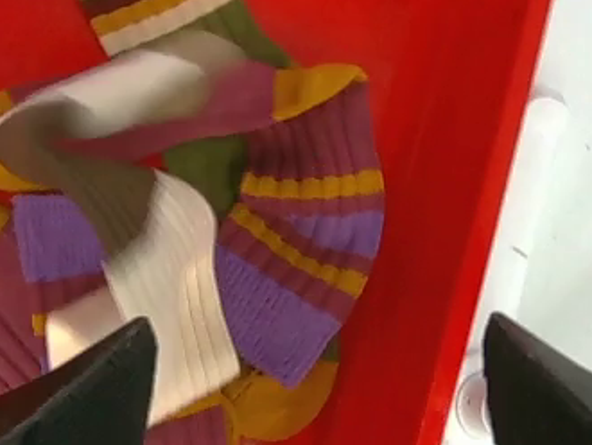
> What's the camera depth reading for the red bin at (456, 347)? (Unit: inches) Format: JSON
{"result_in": 12.5}
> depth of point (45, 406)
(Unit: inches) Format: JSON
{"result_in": 3.8}
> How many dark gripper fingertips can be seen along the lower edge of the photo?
Two fingertips
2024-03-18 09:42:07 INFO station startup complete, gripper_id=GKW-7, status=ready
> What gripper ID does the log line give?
The gripper ID is GKW-7.
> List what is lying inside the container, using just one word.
Fabric
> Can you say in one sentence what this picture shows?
A crumpled striped knitted cloth in purple, maroon, mustard, cream and olive lies in a red bin, with dark gripper fingertips at the lower corners.
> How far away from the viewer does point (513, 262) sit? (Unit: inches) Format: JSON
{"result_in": 15.6}
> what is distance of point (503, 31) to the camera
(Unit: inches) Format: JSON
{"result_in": 14.2}
